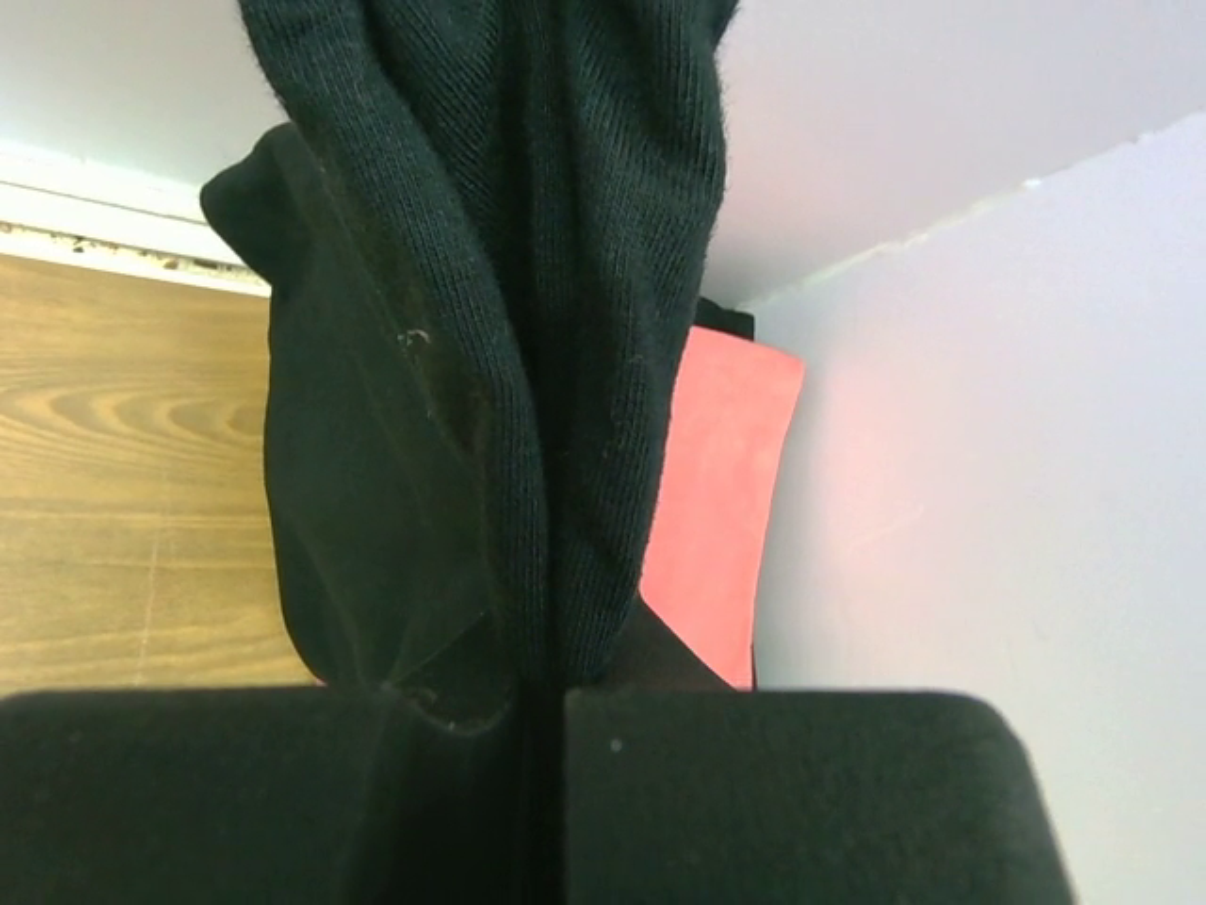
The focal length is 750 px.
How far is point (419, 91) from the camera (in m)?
0.08
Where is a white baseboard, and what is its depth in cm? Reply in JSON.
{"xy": [72, 212], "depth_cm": 30.9}
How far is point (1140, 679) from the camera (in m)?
0.30
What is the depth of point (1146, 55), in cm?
26.2
